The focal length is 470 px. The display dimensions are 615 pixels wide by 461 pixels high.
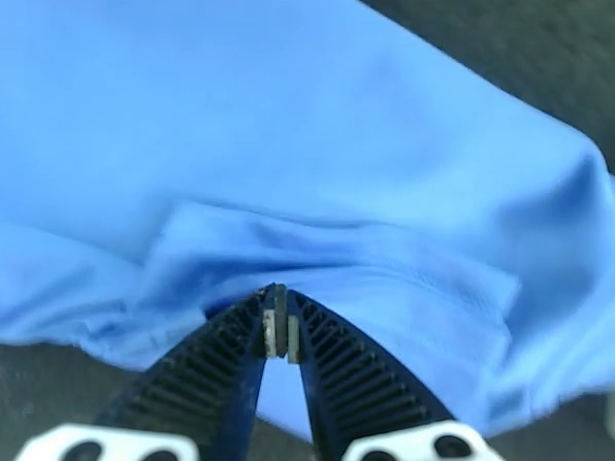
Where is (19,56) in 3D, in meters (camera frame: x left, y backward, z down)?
(0.081, -0.130, -0.049)

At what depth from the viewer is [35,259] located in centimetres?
14.4

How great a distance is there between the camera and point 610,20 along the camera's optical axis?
0.130m

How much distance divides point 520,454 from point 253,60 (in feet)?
0.627

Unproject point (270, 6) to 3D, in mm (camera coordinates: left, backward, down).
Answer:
(10, -129, -62)

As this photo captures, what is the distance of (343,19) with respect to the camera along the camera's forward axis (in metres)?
0.130

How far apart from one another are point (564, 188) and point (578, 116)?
0.024 meters

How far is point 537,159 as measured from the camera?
0.445 ft

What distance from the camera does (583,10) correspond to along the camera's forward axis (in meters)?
0.129

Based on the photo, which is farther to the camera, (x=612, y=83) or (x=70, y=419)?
(x=70, y=419)

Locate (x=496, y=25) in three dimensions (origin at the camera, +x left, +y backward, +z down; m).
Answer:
(-0.053, -0.131, -0.057)

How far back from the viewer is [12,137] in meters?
0.139

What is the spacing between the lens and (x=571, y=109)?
0.461 ft

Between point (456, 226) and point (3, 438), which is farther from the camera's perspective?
point (3, 438)

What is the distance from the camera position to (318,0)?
128 mm

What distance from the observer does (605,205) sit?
129 millimetres

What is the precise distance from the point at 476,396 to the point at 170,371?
0.342 feet

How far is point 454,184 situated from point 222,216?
7.0 cm

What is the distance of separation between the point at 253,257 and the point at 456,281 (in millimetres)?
64

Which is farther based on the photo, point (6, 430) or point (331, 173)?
point (6, 430)

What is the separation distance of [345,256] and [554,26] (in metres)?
0.087
